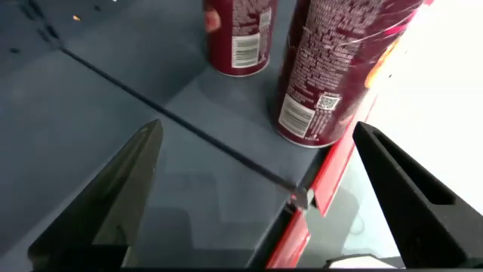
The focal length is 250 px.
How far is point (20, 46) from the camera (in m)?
0.248
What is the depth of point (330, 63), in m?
0.140
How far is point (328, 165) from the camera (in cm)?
20.3
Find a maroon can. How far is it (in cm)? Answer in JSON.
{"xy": [238, 19], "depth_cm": 19.8}
